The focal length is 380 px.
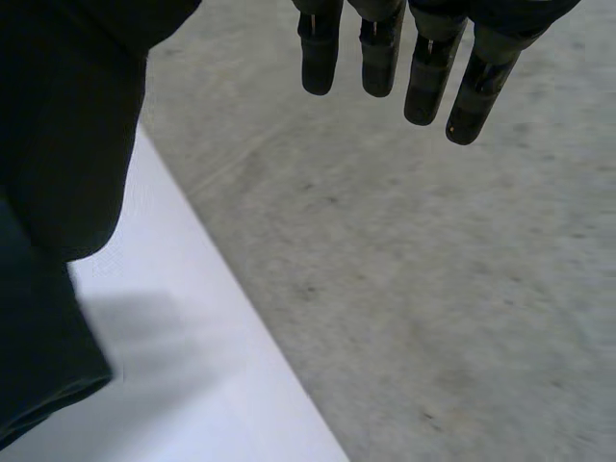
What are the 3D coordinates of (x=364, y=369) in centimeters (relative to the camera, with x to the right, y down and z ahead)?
(7.3, 17.2, 46.2)

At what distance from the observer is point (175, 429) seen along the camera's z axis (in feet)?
0.78

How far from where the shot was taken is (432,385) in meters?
0.44

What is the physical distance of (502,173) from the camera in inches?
17.85

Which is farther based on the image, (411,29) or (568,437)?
(411,29)

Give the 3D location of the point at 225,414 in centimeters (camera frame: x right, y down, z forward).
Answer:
(-6.1, 14.5, 29.2)

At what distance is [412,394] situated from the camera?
44.6 cm

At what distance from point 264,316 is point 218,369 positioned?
0.569 ft

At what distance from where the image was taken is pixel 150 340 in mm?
271

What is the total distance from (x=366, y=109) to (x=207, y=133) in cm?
22.9

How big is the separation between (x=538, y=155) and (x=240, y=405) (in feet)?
1.40

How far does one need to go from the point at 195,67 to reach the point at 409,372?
1.702 ft

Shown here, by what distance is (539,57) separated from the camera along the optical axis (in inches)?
18.10

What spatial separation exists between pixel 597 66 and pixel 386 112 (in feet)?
0.81

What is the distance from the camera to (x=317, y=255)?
492 millimetres

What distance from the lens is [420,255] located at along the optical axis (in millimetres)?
464

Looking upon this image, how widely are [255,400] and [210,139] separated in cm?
36.3

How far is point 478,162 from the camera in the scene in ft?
1.51

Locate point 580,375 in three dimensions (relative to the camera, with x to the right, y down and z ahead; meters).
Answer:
(0.301, 0.162, 0.410)
